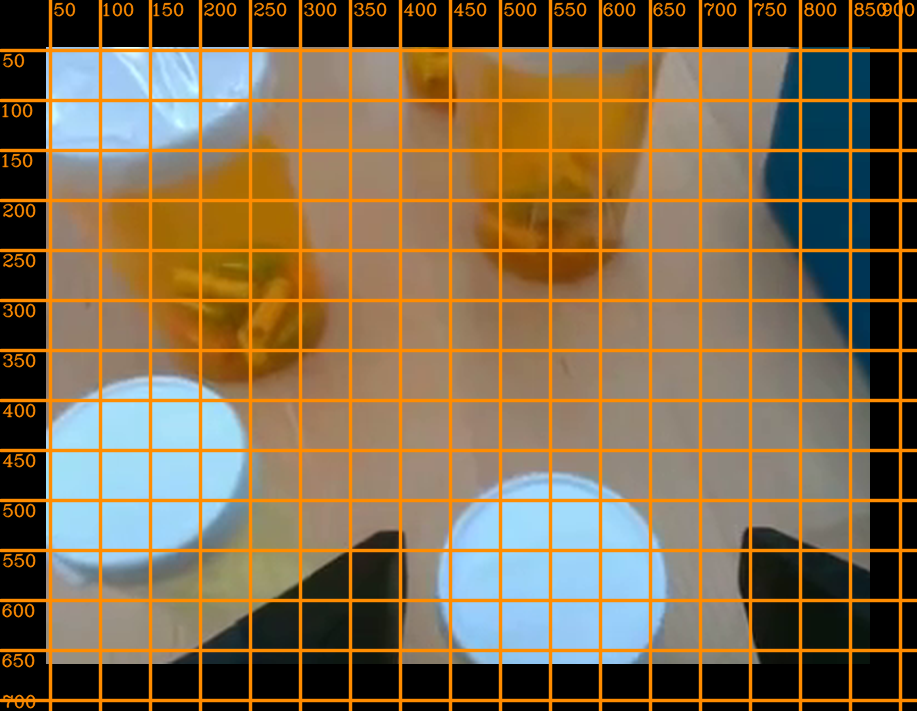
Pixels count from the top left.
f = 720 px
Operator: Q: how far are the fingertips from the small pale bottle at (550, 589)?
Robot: Roughly 2.9 cm
